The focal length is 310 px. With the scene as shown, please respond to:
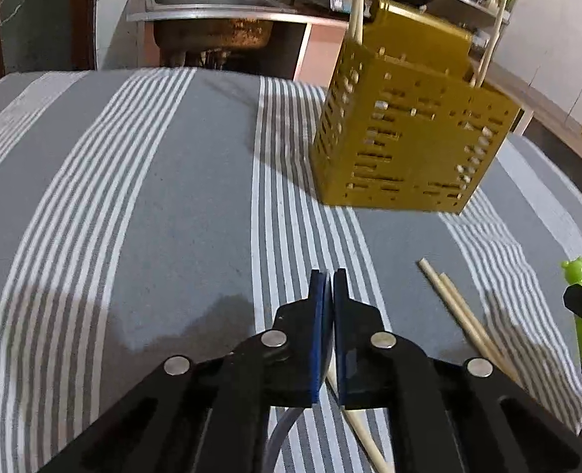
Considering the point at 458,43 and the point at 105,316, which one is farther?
the point at 458,43

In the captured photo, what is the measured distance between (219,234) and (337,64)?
16.5 cm

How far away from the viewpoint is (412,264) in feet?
0.744

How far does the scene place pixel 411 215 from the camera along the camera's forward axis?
0.866 ft

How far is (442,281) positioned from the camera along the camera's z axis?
0.216 m

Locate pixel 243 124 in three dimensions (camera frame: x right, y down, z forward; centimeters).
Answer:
(-5.1, -11.3, 30.2)

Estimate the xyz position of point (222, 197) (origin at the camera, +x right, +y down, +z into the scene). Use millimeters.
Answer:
(-53, -29, 234)

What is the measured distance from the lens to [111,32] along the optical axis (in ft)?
3.280

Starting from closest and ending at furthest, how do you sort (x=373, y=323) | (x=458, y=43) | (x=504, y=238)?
1. (x=373, y=323)
2. (x=458, y=43)
3. (x=504, y=238)

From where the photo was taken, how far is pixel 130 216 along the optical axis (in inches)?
8.03

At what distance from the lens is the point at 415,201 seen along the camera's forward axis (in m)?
0.261

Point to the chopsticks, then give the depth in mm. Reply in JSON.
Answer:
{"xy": [459, 310], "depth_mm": 197}

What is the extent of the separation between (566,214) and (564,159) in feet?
3.565

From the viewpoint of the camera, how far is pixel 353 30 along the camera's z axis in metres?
0.204

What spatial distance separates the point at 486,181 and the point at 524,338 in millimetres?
215

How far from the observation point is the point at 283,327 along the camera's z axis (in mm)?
89

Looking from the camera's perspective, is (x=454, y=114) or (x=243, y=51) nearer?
(x=454, y=114)

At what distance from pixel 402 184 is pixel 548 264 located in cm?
19.9
